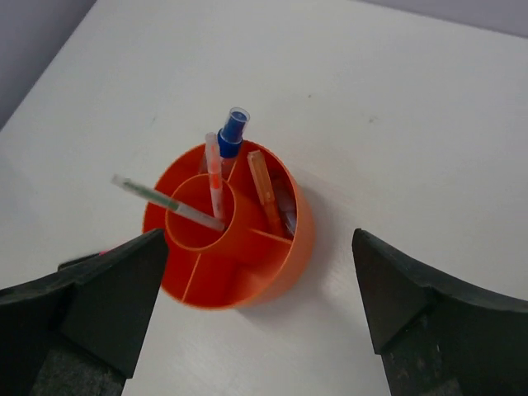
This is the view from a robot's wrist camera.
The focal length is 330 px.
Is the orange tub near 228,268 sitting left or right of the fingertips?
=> Left.
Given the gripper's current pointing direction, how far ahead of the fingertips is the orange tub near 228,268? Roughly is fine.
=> Approx. 3 in.
